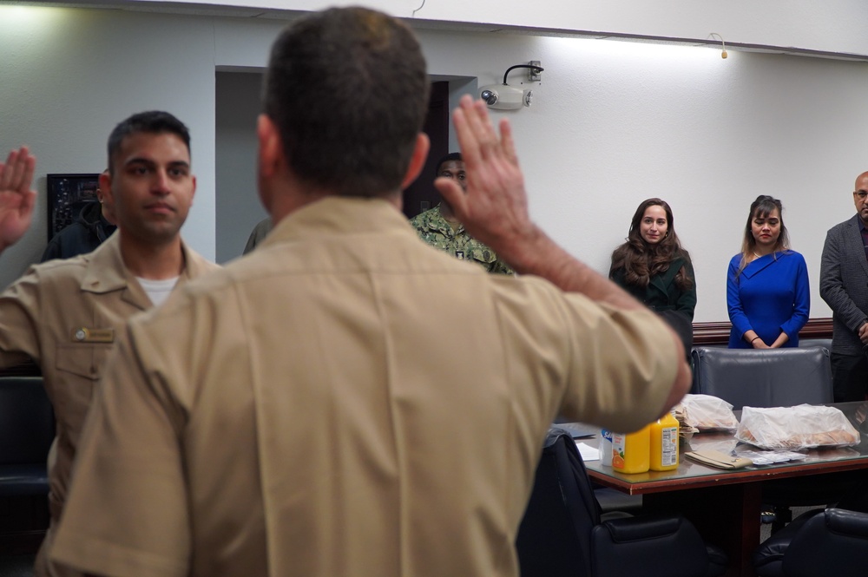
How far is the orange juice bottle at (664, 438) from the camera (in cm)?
295.1
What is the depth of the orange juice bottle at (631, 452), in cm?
293.9
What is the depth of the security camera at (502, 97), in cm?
561.7
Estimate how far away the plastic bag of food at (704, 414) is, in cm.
356.2
